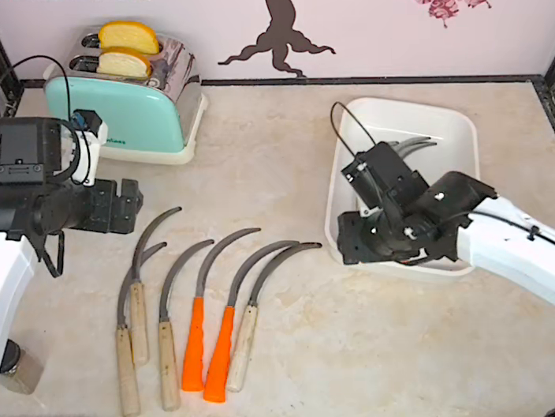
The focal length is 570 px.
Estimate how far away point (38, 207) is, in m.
0.537
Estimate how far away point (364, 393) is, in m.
0.837
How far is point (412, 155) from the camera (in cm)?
111.7
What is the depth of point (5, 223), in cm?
51.0
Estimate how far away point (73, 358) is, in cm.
87.9
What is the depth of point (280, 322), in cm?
90.5
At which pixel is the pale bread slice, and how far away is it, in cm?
(121, 62), 99.7 cm
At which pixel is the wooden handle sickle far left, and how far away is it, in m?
(129, 384), 0.831 m
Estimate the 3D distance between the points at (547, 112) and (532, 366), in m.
0.557
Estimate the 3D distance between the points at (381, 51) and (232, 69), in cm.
32.6
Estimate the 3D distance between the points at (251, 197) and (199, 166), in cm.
12.3
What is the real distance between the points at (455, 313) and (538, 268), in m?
0.445
